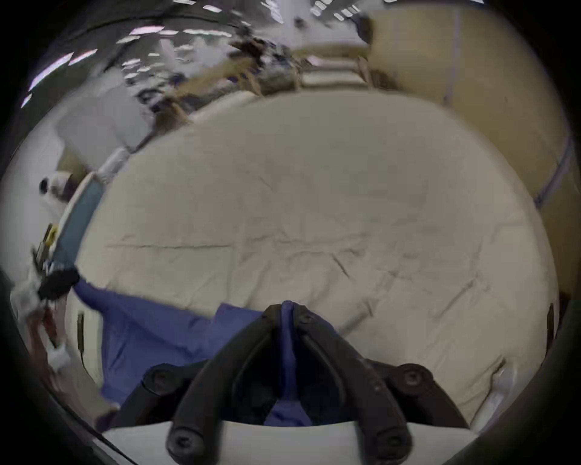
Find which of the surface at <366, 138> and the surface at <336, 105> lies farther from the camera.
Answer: The surface at <336, 105>.
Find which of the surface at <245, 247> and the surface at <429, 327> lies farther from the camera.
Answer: The surface at <245, 247>.
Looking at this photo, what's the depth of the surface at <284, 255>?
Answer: About 230 mm.
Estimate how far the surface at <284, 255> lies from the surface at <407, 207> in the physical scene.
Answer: 211 mm
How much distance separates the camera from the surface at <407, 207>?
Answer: I'd say 237 mm.
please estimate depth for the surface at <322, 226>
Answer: 244 mm.
